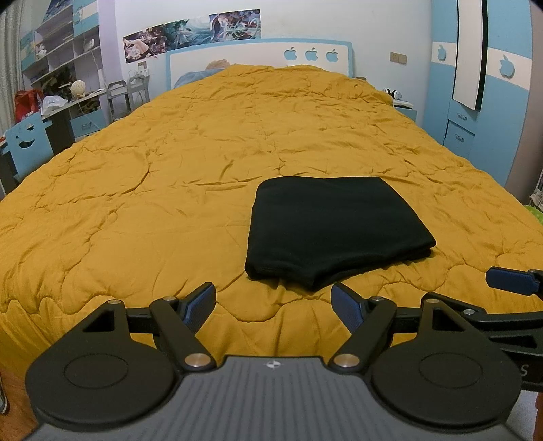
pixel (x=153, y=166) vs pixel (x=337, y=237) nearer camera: Pixel (x=337, y=237)
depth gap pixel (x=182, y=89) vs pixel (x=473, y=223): 101.7 centimeters
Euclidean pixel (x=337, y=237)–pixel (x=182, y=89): 151.3 centimeters
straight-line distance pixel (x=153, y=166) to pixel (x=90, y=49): 211.9 centimeters
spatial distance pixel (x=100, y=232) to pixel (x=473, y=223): 63.8 centimeters
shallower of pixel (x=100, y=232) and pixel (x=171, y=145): Pixel (x=100, y=232)
